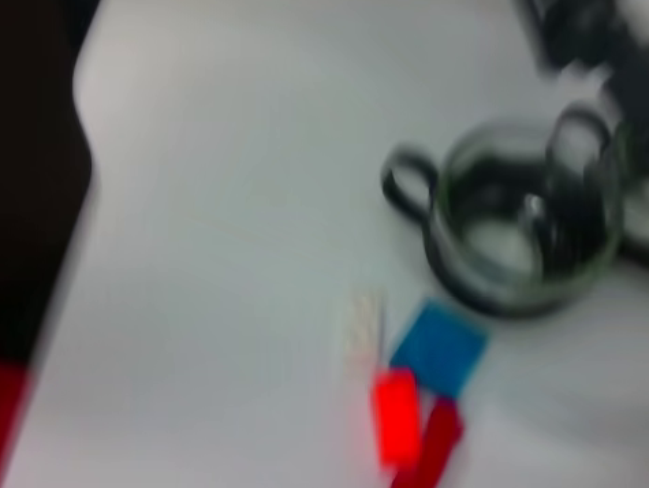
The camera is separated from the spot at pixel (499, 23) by 45cm.
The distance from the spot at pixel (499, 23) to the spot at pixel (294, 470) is 26cm.
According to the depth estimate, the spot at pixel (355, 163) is 41cm from the camera.
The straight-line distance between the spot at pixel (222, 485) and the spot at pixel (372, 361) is 8cm.
